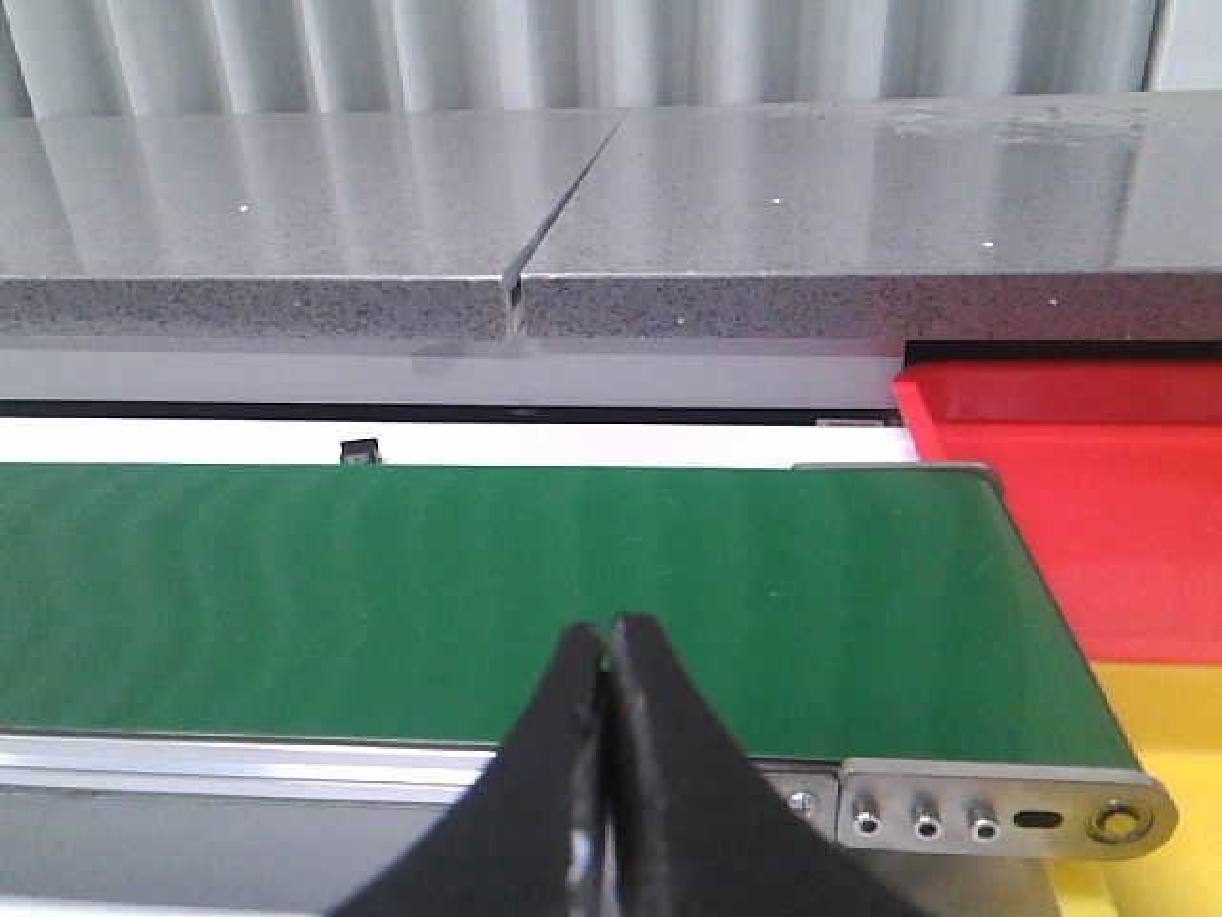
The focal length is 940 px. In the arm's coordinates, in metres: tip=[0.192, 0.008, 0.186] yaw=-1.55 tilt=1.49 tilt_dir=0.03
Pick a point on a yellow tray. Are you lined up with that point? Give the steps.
Yellow tray: at (1169, 705)
Where the gripper would land if lowered straight down: below the picture
Gap right in the picture ≈ 0.175 m
Gap up in the picture ≈ 0.164 m
Picture right, in the arm's axes = (cos(yaw), sin(yaw)) = (cos(-1.55), sin(-1.55)) = (0.021, -1.000)
Picture up, in the arm's axes = (-sin(yaw), cos(yaw)) = (1.000, 0.021)
Move = gap right * picture right + gap up * picture up = 0.175 * (0.021, -1.000) + 0.164 * (1.000, 0.021) = (0.168, -0.172) m
Goal = tip + move = (0.192, 0.008) + (0.168, -0.172) = (0.360, -0.164) m
Distance to move = sqrt(0.168^2 + (-0.172)^2) = 0.240 m
Lined up (within 0.02 m)? 0.240 >= 0.02, so no
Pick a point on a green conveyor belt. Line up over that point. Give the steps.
Green conveyor belt: at (850, 610)
Where the gripper would land if lowered straight down: below the picture
Gap right in the picture ≈ 0.063 m
Gap up in the picture ≈ 0.153 m
Picture right, in the arm's axes = (cos(yaw), sin(yaw)) = (cos(-1.55), sin(-1.55)) = (0.021, -1.000)
Picture up, in the arm's axes = (-sin(yaw), cos(yaw)) = (1.000, 0.021)
Move = gap right * picture right + gap up * picture up = 0.063 * (0.021, -1.000) + 0.153 * (1.000, 0.021) = (0.154, -0.060) m
Goal = tip + move = (0.192, 0.008) + (0.154, -0.060) = (0.346, -0.052) m
Distance to move = sqrt(0.154^2 + (-0.060)^2) = 0.165 m
Already lined up (within 0.02 m)? 0.165 >= 0.02, so no
